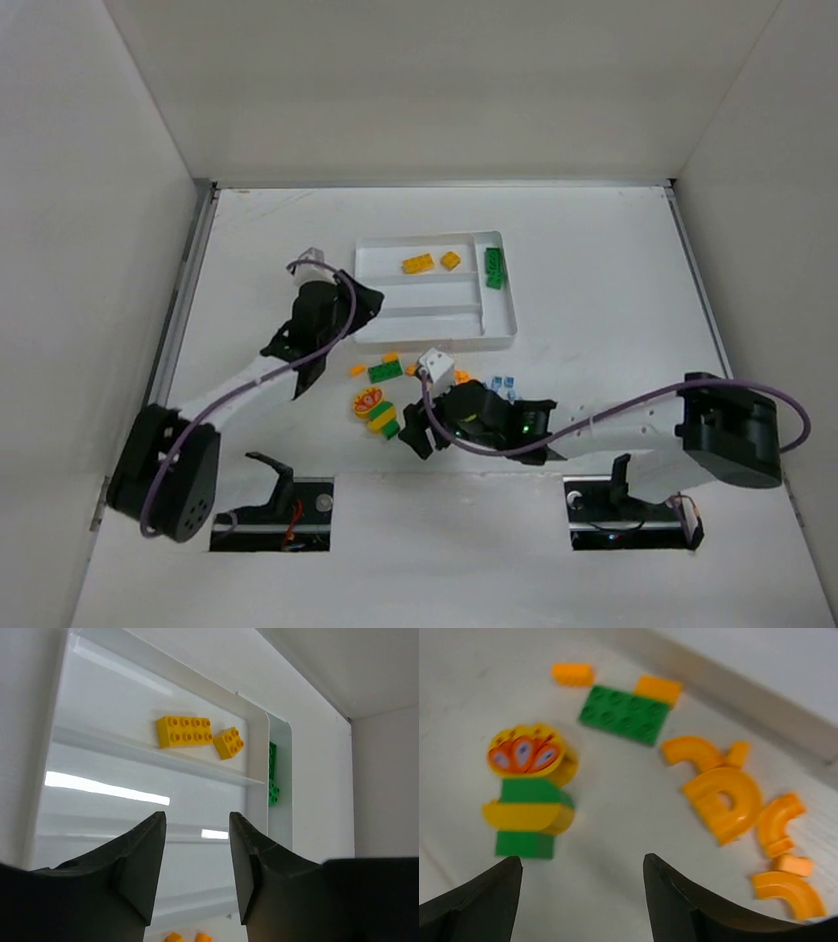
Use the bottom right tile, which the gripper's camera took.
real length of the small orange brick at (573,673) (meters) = 0.034
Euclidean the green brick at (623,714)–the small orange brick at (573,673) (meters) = 0.054
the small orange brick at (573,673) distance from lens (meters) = 0.243
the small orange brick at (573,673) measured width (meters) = 0.017
